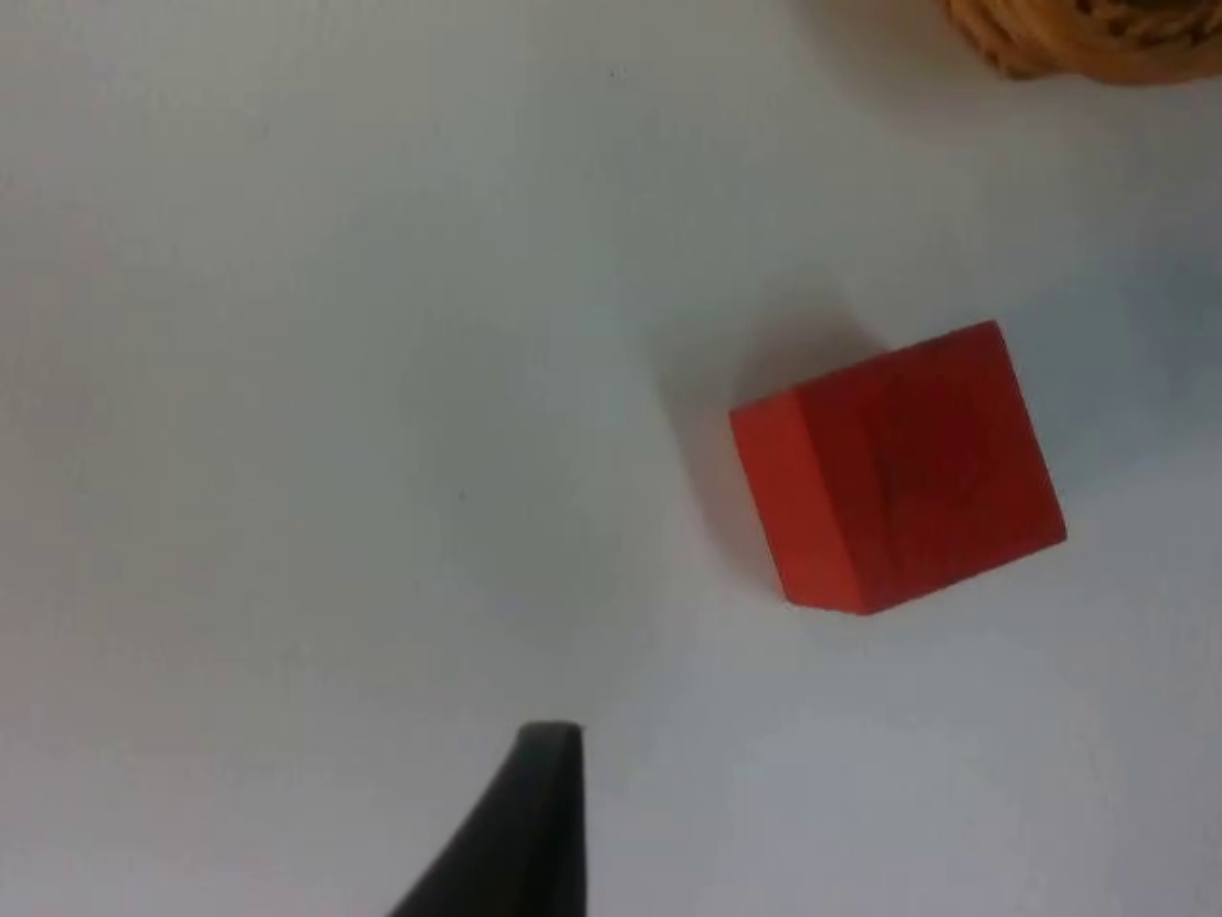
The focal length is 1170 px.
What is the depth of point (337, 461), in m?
0.269
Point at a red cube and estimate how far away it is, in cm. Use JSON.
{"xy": [898, 472], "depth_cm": 24.0}
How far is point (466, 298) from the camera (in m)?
0.277
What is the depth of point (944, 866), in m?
0.288
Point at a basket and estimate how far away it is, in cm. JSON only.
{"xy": [1131, 42], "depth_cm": 24.1}
